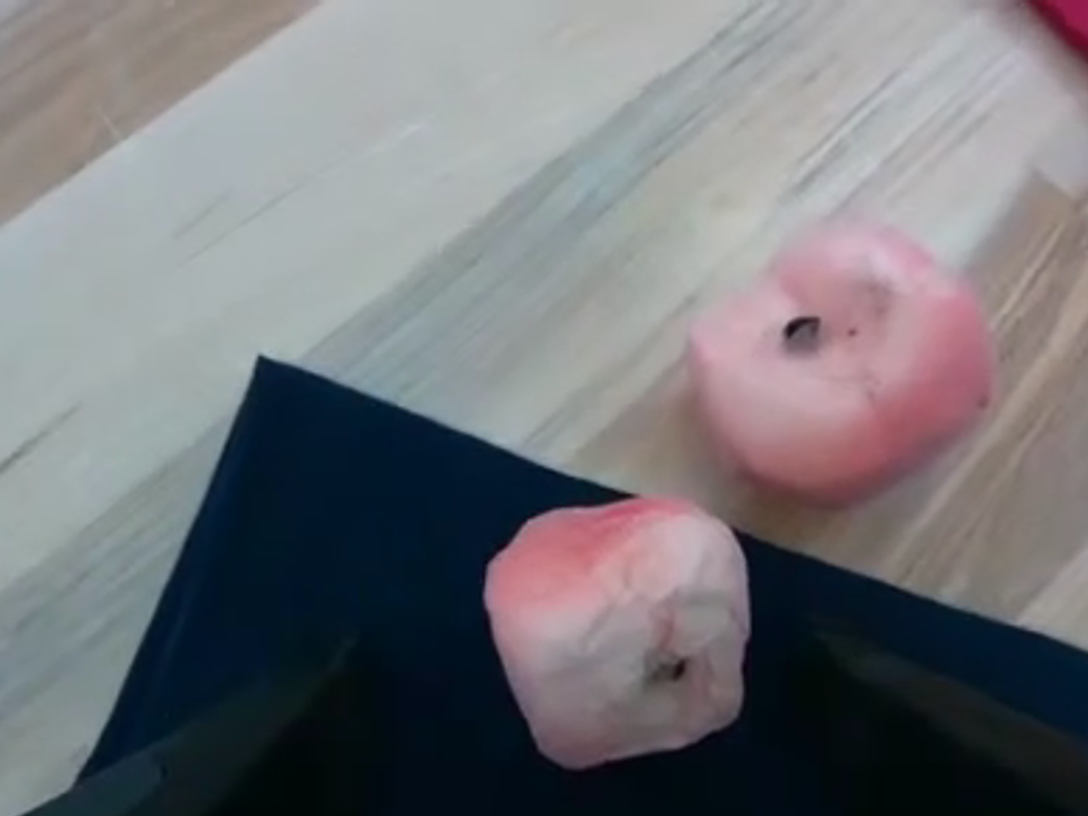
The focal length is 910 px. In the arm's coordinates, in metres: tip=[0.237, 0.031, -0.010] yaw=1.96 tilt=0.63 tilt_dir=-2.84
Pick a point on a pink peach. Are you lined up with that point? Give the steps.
Pink peach: at (621, 632)
Where the gripper would land if lowered straight down: (574, 672)
Error right in the picture ~ 0.002 m
Error up in the picture ~ 0.001 m
Picture right, in the arm's axes = (cos(yaw), sin(yaw)) = (cos(1.96), sin(1.96)) = (-0.379, 0.925)
Picture up, in the arm's axes = (-sin(yaw), cos(yaw)) = (-0.925, -0.379)
Move = error right * picture right + error up * picture up = 0.002 * (-0.379, 0.925) + 0.001 * (-0.925, -0.379) = (-0.002, 0.001) m
Target = tip + move = (0.237, 0.031) + (-0.002, 0.001) = (0.235, 0.032) m
Length of the move = sqrt((-0.002)**2 + 0.001**2) = 0.002 m
Lined up (within 0.02 m)? 0.002 < 0.02, so yes
